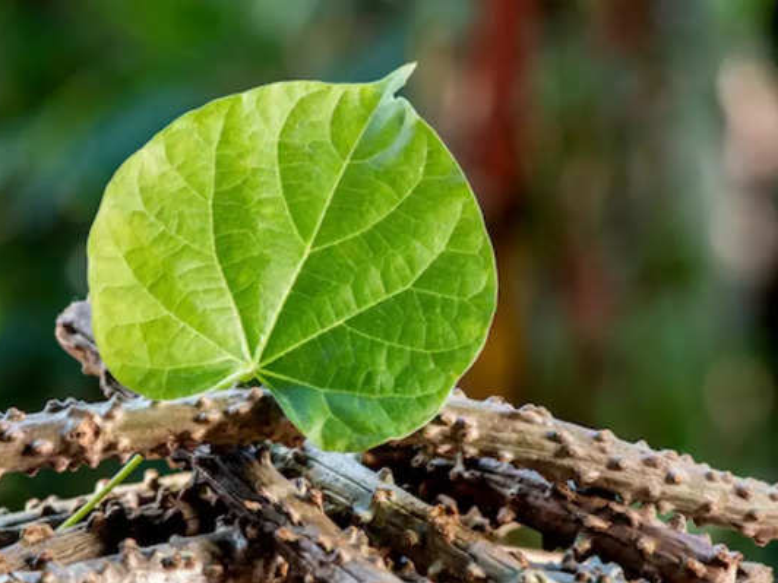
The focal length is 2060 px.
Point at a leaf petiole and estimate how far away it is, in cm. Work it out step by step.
Position in the image: (103, 491)
Edge pixels: (60, 529), (141, 456)
Size in pixels = √((141 − 60)² + (529 − 456)²) = 109 px
True size ≈ 2.1 cm
Depth = focal length × true size ÷ size in pixels = 2060 × 2.1 ÷ 109 = 39.7 cm
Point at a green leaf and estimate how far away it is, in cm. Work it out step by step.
Position in the image: (296, 260)
Edge pixels: (91, 234), (495, 284)
Size in pixels = √((495 − 91)² + (284 − 234)²) = 407 px
True size ≈ 7.8 cm
Depth = focal length × true size ÷ size in pixels = 2060 × 7.8 ÷ 407 = 39.5 cm
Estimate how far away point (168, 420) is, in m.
0.40
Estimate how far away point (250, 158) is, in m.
0.40
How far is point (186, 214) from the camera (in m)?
0.40
